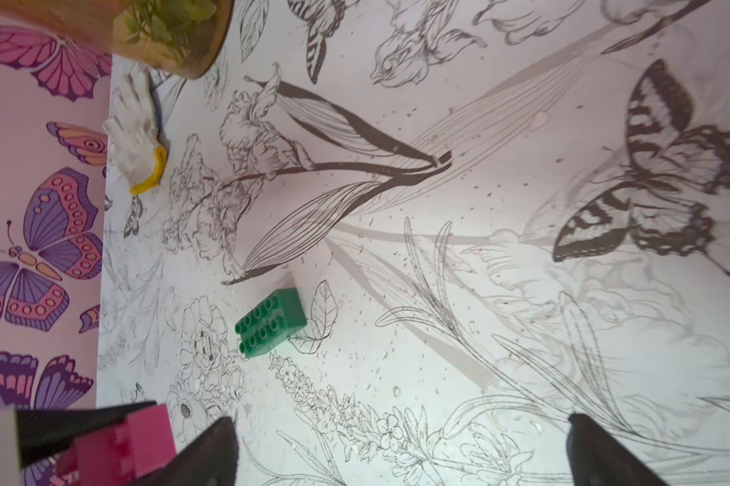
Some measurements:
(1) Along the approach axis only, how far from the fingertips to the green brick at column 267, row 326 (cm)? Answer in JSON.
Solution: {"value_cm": 15.1}
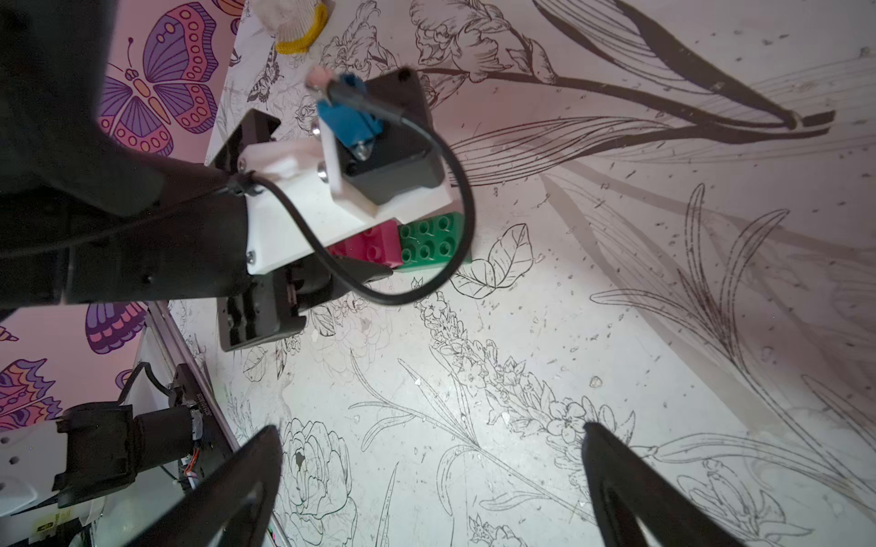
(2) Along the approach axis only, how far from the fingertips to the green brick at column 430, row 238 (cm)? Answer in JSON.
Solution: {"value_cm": 13.8}
